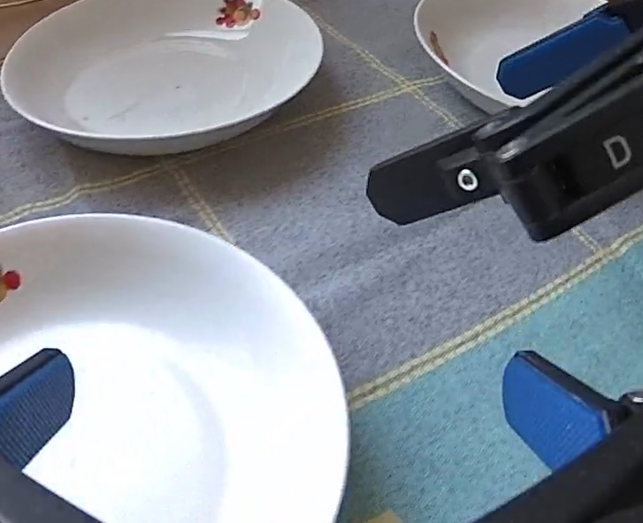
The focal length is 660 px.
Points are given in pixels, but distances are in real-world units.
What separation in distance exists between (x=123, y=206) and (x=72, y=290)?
2.63 inches

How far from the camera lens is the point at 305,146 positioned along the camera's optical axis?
0.339 m

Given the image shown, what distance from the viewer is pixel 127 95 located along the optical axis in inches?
14.03

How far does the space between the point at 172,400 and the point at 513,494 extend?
123mm

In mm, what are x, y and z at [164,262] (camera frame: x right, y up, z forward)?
(-59, -1, 247)

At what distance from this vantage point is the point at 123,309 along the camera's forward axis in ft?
0.810

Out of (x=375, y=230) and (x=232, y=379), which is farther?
(x=375, y=230)

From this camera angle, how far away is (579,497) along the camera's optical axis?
72 millimetres

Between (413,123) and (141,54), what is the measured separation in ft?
0.569

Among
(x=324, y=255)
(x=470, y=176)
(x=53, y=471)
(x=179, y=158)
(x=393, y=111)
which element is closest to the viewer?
(x=470, y=176)

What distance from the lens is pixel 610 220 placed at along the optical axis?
1.018 feet

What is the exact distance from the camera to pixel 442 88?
1.257 ft

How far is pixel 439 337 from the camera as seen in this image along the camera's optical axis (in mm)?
259

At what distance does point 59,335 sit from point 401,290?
0.140 m

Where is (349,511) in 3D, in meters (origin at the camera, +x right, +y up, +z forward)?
(0.010, -0.082, 0.207)

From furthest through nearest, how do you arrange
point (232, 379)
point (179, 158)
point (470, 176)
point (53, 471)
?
1. point (179, 158)
2. point (232, 379)
3. point (53, 471)
4. point (470, 176)

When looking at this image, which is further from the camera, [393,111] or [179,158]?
[393,111]

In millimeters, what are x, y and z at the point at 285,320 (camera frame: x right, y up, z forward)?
(-12, -20, 225)

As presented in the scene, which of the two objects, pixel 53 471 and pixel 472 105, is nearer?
pixel 53 471

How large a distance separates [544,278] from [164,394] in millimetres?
169

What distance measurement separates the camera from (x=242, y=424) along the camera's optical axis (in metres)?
0.218

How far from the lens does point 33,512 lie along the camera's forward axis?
69 mm
